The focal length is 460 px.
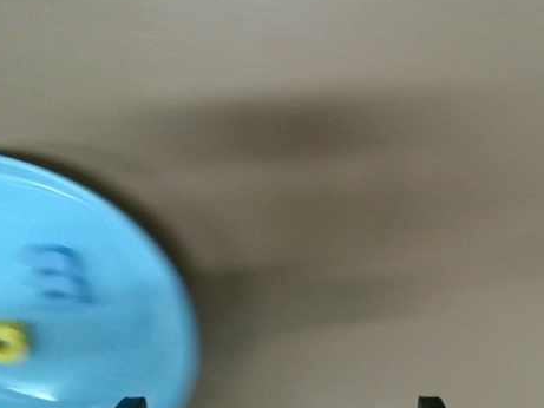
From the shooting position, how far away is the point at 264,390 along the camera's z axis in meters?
0.29

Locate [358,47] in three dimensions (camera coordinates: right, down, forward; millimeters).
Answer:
(41, -74, 218)

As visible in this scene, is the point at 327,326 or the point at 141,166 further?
the point at 327,326

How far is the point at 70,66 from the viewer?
0.22 meters

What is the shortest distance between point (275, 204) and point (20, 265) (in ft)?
0.46

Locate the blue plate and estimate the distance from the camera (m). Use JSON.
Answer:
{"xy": [110, 298], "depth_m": 0.256}

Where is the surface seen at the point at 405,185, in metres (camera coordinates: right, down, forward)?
(0.071, -0.010, 0.240)

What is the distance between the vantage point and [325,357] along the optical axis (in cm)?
27.8

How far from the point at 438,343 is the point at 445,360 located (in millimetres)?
15

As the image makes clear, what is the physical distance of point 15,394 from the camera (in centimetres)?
28.0

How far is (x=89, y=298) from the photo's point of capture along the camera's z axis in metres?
0.26

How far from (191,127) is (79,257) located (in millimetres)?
92

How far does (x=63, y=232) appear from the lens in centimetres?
24.4

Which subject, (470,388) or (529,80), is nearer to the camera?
(529,80)

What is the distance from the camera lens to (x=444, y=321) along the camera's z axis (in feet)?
0.88

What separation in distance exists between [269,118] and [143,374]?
16.6cm

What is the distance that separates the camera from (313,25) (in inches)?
8.49

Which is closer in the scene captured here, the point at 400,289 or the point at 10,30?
the point at 10,30
